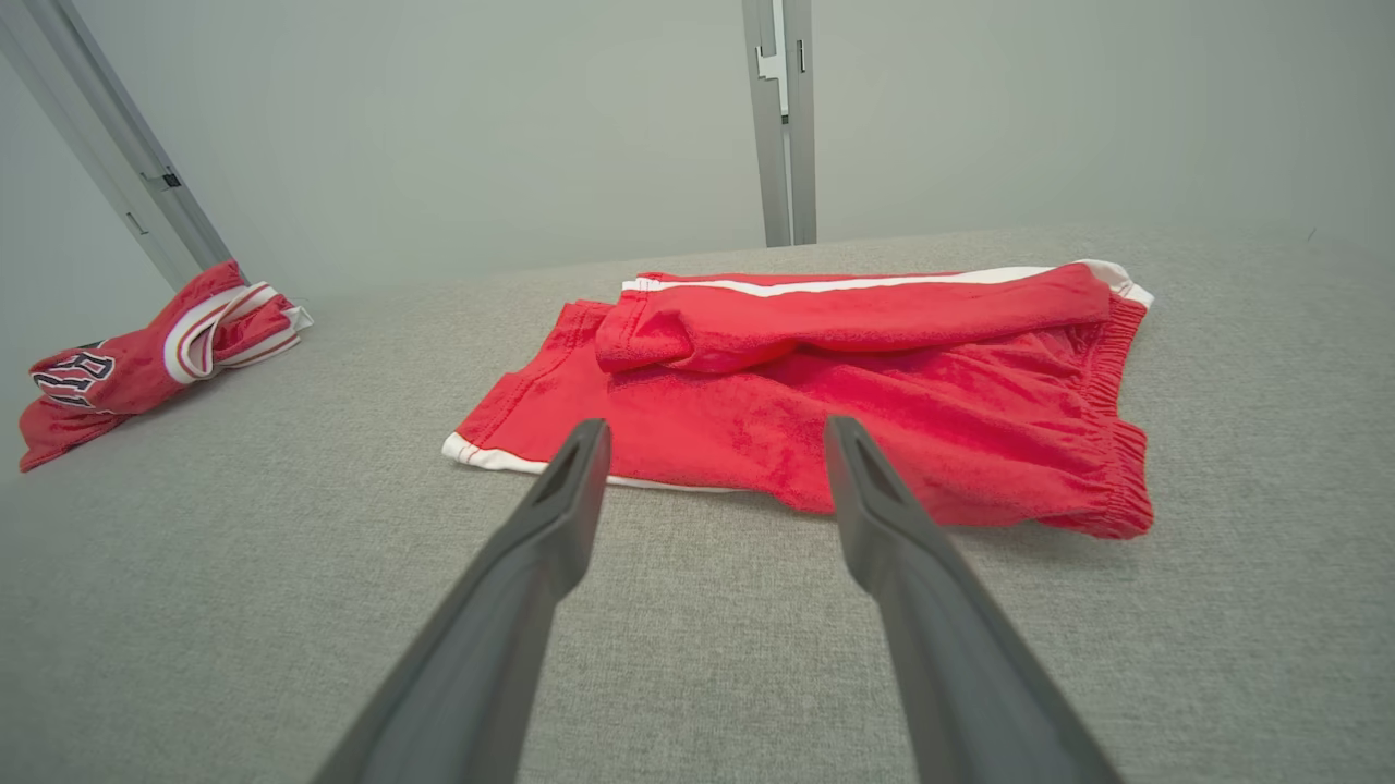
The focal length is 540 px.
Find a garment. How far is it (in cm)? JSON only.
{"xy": [966, 360], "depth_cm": 25.3}
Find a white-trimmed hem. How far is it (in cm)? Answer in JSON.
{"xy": [486, 458], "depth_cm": 28.4}
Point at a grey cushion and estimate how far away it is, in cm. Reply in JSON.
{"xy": [240, 546], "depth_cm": 27.8}
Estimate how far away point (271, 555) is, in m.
0.27
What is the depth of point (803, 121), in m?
0.69
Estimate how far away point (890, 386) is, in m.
0.24
